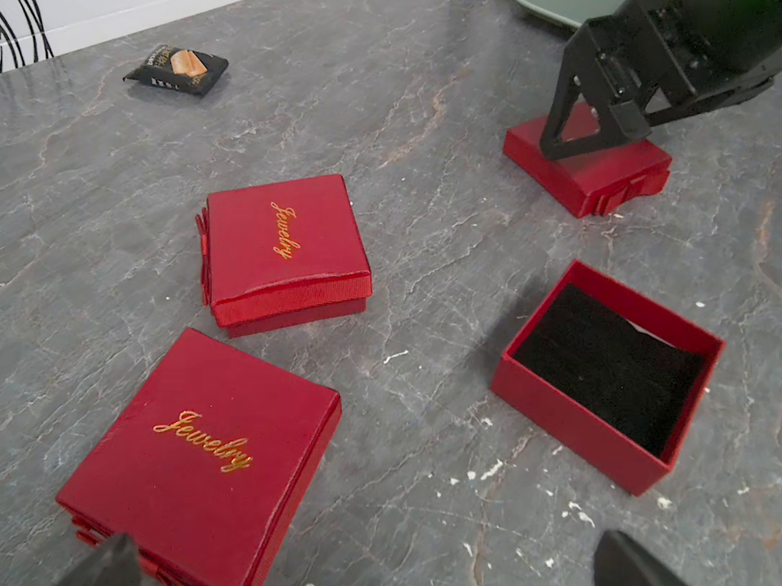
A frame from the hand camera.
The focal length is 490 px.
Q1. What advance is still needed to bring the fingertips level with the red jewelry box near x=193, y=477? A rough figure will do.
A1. 0.08 meters

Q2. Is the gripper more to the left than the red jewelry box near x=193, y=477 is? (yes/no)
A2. No

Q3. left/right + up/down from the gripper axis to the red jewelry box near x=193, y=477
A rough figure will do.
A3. Left by 0.07 meters / down by 0.07 meters

